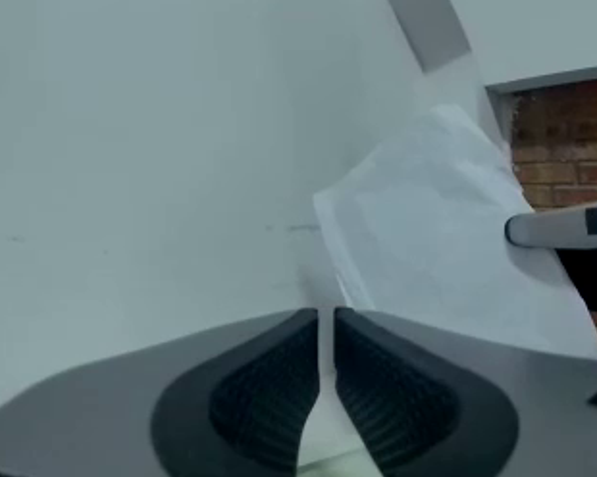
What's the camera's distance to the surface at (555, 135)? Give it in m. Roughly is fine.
0.57 metres
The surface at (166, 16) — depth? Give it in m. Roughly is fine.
0.31 metres
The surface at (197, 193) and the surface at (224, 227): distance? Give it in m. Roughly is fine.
0.06 metres
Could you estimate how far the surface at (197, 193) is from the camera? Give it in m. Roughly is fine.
0.39 metres
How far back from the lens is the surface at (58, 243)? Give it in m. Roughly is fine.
0.30 metres
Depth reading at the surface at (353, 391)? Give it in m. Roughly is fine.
0.11 metres
